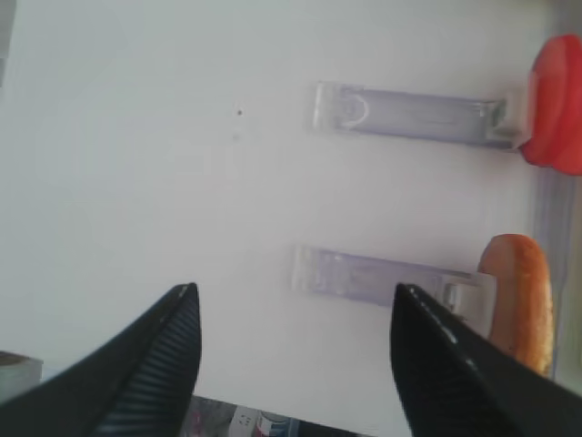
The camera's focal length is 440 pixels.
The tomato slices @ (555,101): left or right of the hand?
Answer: right
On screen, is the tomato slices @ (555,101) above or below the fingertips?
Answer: above
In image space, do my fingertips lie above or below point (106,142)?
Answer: below
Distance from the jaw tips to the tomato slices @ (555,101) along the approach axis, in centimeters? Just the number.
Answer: 16.6
